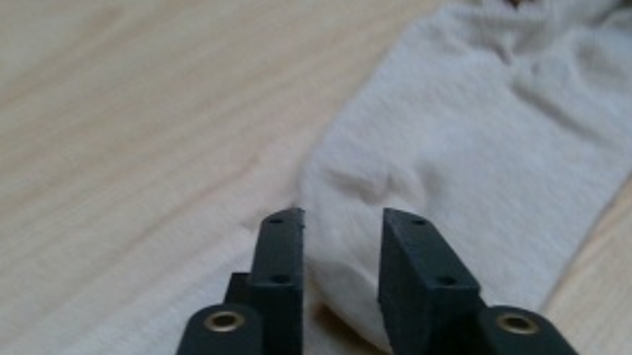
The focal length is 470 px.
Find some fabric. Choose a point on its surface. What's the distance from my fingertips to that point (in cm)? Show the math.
Where the fingertips would meet: pixel (336, 254), depth ≈ 11.4 cm
Fabric: pixel (490, 135), depth ≈ 14.9 cm
Ahead = object depth - fingertip depth = 14.9 - 11.4 = 3.5 cm
Right of the fingertips ≈ 5.2 cm
Down from the fingertips ≈ -3.6 cm
Total distance = √(ahead² + right² + down²) = √(3.5² + 5.2² + (-3.6)²) = 7.2 cm
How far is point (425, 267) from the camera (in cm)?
7.7
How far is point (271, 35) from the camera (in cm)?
17.6
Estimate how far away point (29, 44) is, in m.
0.17
